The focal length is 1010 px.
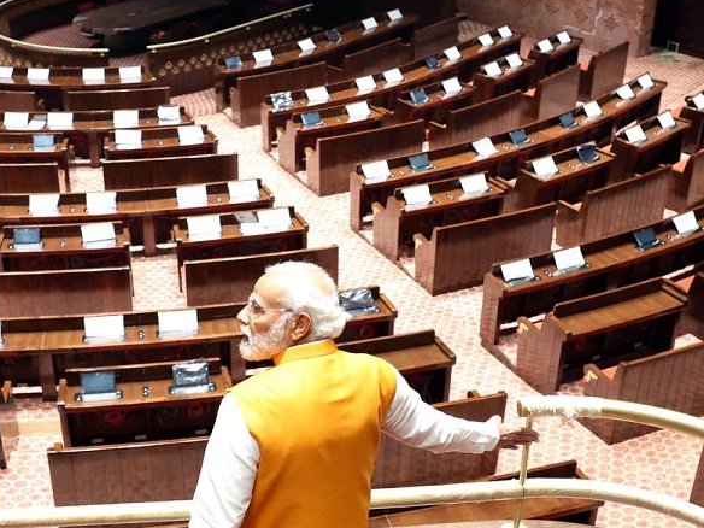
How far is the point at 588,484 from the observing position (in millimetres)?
2421

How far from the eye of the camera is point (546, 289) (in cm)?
641

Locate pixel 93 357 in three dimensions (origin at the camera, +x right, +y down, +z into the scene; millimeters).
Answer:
(-1493, 540, 5712)

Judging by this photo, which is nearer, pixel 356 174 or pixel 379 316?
pixel 379 316

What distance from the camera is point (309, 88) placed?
32.0 ft

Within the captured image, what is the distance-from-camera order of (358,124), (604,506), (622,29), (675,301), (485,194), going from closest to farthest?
(604,506) → (675,301) → (485,194) → (358,124) → (622,29)

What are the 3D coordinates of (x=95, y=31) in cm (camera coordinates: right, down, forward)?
(-327, -296, 1261)

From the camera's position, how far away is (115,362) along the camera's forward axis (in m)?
5.76

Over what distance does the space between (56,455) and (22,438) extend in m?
1.07

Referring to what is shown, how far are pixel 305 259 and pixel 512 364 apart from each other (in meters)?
1.45

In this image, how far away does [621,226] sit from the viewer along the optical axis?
781cm

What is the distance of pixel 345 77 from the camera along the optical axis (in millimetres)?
10474

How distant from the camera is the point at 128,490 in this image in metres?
4.80

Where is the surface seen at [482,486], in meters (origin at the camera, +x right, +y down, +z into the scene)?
(0.30, 0.52, 2.38)

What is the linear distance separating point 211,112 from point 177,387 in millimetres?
5726

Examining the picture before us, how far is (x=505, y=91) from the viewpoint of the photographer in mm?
10056

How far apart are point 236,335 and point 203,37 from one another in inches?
243

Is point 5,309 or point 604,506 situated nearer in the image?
point 604,506

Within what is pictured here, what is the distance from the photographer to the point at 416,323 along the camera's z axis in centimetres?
680

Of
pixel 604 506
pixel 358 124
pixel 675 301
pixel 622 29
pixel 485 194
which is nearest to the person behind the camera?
pixel 604 506

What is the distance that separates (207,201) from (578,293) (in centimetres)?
271

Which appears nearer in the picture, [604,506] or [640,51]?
[604,506]

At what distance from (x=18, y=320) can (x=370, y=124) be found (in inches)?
164
